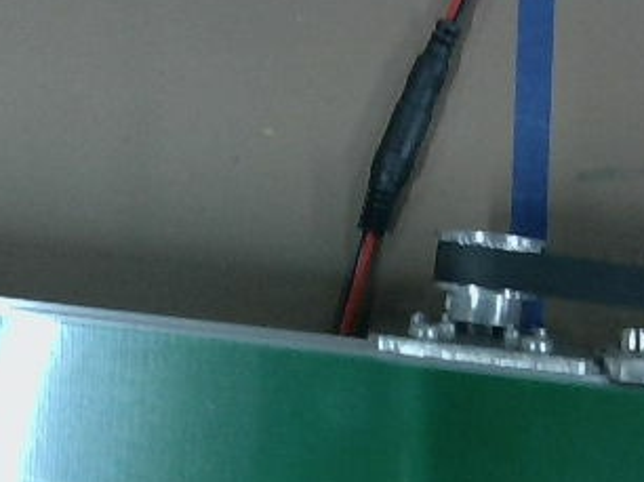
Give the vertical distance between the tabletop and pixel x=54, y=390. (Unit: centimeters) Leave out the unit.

7.3

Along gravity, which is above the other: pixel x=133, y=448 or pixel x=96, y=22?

pixel x=133, y=448

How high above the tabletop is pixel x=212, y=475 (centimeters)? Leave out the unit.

7.2

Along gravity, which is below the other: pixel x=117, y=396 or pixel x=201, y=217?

pixel x=201, y=217

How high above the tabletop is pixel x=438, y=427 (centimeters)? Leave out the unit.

7.0

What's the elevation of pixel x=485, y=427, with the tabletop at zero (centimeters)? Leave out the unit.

7.0

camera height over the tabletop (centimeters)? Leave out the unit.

27.7

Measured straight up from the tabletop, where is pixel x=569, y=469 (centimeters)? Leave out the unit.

7.1

